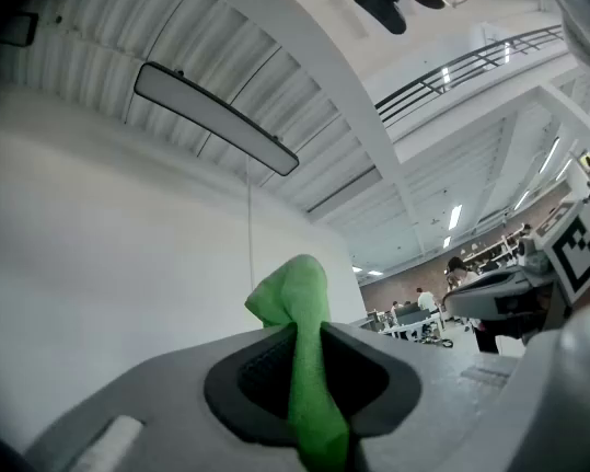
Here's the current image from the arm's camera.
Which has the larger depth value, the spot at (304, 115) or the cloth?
spot at (304, 115)
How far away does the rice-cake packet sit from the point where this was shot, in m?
Not in view.
